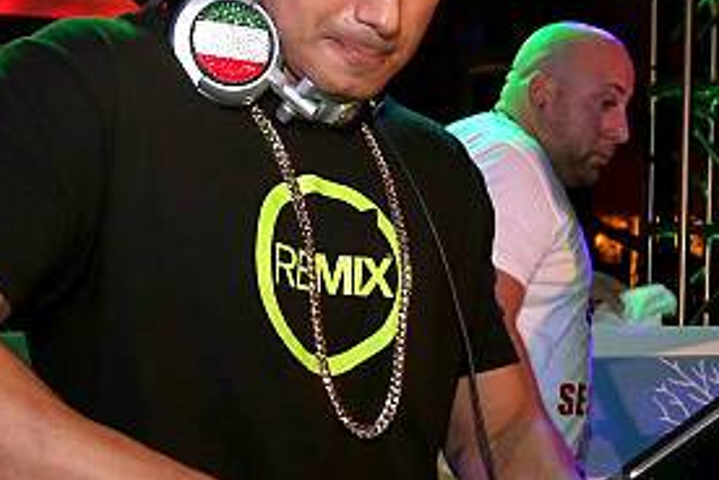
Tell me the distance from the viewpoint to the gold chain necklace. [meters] 1.32 m
